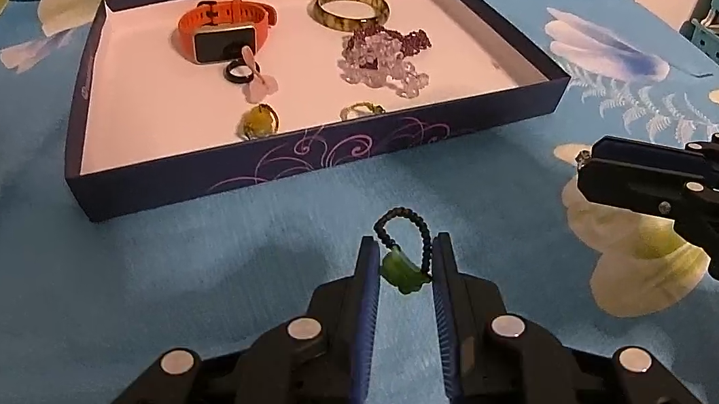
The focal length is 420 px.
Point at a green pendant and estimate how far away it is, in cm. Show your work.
Pixel: (400, 271)
Edges: (384, 256), (418, 290)
Span in pixels = √((418 − 384)² + (290 − 256)²) = 48 px
Real span ≈ 1.5 cm
Distance from the camera = focal length × real span / span in pixels = 420 × 1.5 / 48 = 13.1 cm
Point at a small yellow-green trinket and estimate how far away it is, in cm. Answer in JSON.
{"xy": [261, 121], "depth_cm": 21.3}
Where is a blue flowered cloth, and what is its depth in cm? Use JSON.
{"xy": [79, 299], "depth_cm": 12.9}
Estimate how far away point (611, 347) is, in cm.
16.0
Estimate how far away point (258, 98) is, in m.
0.233
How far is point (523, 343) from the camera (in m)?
0.072
